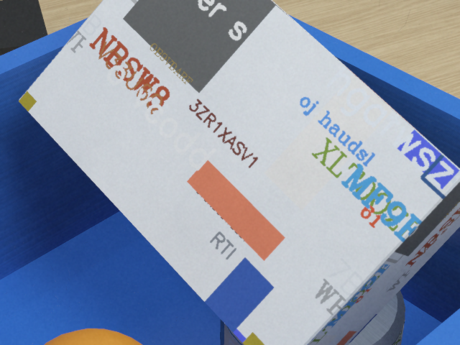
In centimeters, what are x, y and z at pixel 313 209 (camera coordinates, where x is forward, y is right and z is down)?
(41.9, 3.2, 1.4)

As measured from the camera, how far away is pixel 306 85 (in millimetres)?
427

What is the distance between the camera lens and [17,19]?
725mm

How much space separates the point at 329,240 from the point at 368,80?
11.7 centimetres

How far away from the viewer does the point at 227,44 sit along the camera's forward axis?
1.450 feet

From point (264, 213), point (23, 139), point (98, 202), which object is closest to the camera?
point (264, 213)

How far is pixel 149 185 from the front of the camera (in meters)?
0.446

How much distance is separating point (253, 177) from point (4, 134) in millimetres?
146

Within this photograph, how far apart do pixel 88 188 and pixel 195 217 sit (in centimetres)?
15.5

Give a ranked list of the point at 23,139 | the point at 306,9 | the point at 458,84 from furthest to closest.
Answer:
1. the point at 306,9
2. the point at 458,84
3. the point at 23,139

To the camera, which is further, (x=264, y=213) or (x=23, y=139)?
(x=23, y=139)

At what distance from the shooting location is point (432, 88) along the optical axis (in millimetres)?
495

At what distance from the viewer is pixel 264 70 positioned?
43.4cm

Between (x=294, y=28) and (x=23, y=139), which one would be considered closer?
(x=294, y=28)

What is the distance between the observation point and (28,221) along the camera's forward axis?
1.827 feet

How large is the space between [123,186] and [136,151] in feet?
0.051

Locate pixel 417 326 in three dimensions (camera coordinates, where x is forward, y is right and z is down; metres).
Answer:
(0.540, 0.092, 0.076)

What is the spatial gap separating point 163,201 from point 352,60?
127 millimetres

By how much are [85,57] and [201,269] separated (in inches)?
4.12

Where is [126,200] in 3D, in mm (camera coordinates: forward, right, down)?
(449, -42, 11)

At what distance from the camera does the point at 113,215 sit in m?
0.603

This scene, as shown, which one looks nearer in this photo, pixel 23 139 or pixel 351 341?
pixel 351 341

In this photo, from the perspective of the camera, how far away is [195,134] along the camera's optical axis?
44.1cm
